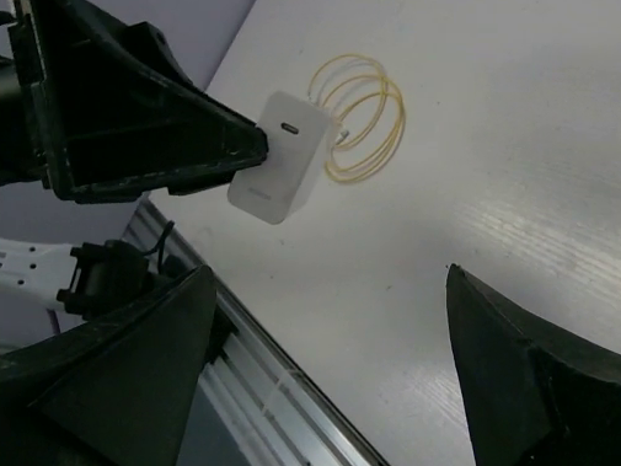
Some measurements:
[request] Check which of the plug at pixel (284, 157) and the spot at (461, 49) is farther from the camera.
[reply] the spot at (461, 49)
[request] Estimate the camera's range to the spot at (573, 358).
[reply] approx. 7.7 centimetres
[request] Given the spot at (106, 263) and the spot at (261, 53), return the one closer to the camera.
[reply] the spot at (106, 263)
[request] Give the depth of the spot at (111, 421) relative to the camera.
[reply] approx. 9.1 centimetres
